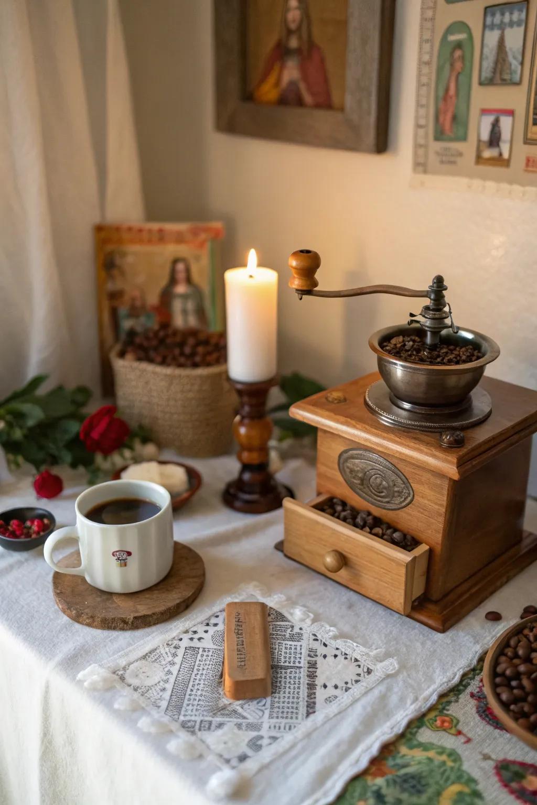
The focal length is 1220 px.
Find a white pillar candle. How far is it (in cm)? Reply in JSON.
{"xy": [251, 321], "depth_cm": 126.7}
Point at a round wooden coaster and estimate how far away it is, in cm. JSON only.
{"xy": [129, 602], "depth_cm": 112.6}
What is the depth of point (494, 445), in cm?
112.2
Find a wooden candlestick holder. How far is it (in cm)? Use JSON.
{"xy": [254, 453], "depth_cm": 132.3}
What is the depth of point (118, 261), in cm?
151.9
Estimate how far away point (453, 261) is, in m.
1.34
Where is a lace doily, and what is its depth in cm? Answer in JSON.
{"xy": [223, 720], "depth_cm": 101.1}
